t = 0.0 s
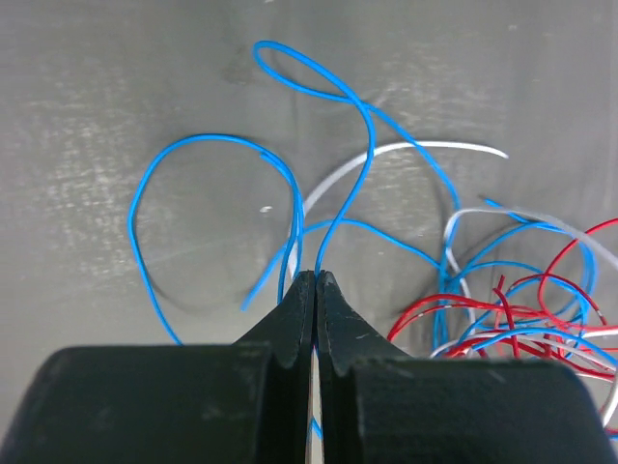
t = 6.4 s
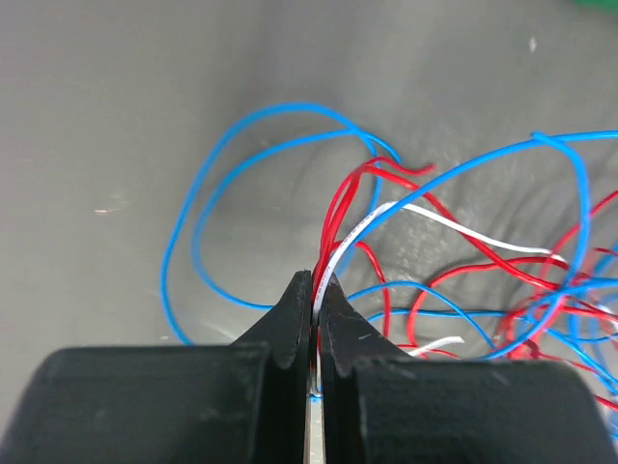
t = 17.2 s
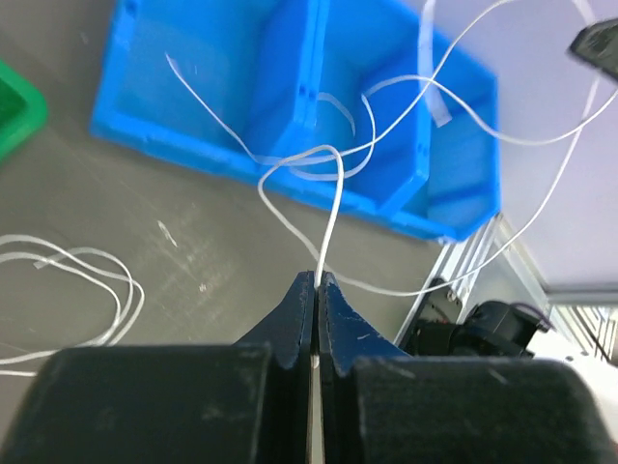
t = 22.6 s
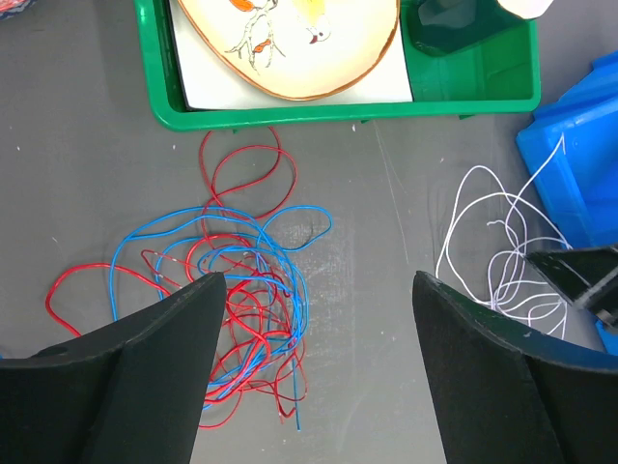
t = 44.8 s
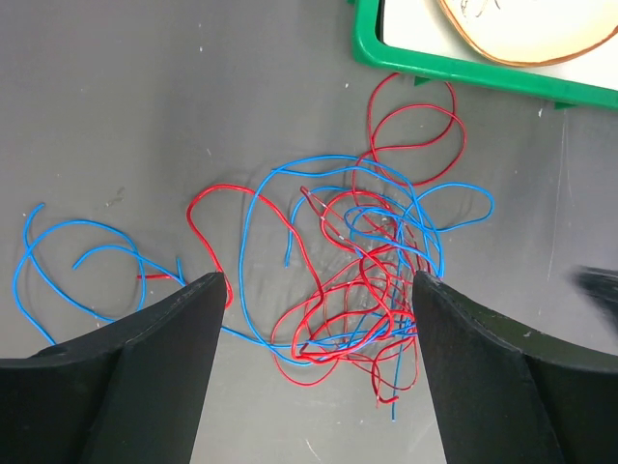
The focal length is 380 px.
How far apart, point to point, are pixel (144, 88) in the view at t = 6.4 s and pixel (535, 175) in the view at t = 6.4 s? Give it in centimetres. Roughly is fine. 17 cm
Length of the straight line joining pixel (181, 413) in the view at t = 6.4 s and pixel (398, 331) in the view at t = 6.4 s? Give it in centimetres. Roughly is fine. 18 cm
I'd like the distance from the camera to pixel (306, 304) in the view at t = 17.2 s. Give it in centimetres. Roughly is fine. 11 cm
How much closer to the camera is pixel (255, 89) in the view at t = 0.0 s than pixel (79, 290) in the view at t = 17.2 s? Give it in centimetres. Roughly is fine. 16 cm
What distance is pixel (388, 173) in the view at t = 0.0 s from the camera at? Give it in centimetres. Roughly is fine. 17 cm
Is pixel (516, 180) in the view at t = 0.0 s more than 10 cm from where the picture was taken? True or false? true
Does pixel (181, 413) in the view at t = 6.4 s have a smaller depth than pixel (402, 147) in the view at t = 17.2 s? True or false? true
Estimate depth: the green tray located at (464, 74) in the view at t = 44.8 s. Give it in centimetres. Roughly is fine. 23 cm
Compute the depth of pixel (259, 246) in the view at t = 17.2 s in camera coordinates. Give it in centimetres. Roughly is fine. 40 cm
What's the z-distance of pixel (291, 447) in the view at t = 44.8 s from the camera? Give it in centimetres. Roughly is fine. 33 cm
